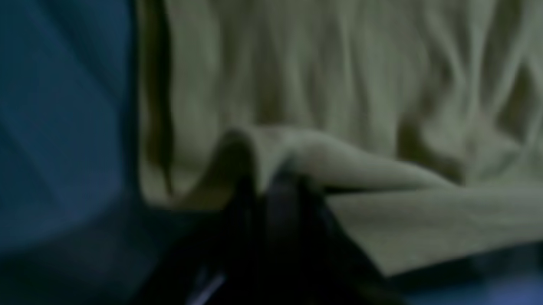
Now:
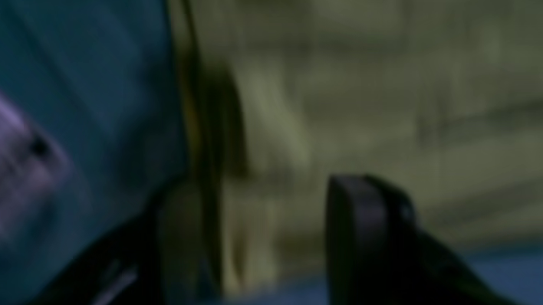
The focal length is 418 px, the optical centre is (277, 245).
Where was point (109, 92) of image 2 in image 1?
[33, 93]
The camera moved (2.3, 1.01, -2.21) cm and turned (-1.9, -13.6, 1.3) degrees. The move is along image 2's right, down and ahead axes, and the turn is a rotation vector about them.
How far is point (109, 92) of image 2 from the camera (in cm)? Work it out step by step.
Same point in image 1: (33, 93)
Lens distortion: small
With the camera's turn undone = (33, 93) rotated by (1.9, 13.6, -1.3) degrees = (147, 97)
Disparity in x = 147 − 109 = 38 px
Pixels from centre = 147 − 277 = -130 px
Depth = (focal length × move right − pixels from centre × move ahead) / disparity = (418 × 2.3 − (-130) × (-2.21)) / 38 = (961.4 − 287.3) / 38 = 674.1 / 38 = 17.7 cm
